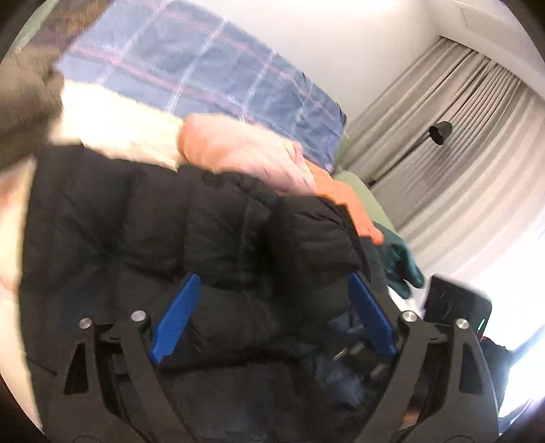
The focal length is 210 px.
<question>Tell me how far into the scene the black puffer jacket @ [136, 211] sits, measured from the camera.</question>
<answer>It's roughly 164mm from the lens.</answer>
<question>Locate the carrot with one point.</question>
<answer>No carrot in view, so I can't say.</answer>
<question>Is the camera more than 30mm away from the spot at [371, 309]? Yes or no?</question>
<answer>Yes.</answer>
